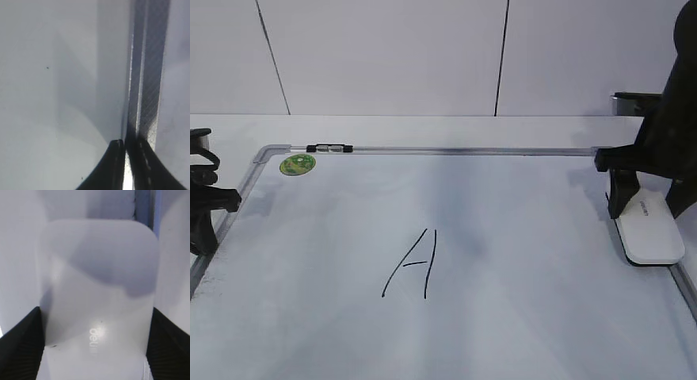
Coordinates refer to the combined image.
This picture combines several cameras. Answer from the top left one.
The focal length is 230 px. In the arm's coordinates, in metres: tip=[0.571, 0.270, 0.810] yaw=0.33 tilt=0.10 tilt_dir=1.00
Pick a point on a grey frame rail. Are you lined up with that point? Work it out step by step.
Grey frame rail: at (149, 62)
Where the gripper would land: (127, 148)
Offset right in the picture ≈ 0.011 m
Offset up in the picture ≈ 0.050 m
Picture right, in the arm's axes = (cos(yaw), sin(yaw)) = (cos(0.33), sin(0.33)) = (0.946, 0.324)
Picture up, in the arm's axes = (-sin(yaw), cos(yaw)) = (-0.324, 0.946)
Move = offset right × picture right + offset up × picture up = 0.011 × (0.946, 0.324) + 0.050 × (-0.324, 0.946) = (-0.006, 0.051) m
Target = tip + move = (0.571, 0.270) + (-0.006, 0.051) = (0.565, 0.321) m
Distance to move = √((-0.006)² + 0.051²) = 0.051 m
Lined up (within 0.02 m)? 0.051 ≥ 0.02, so no
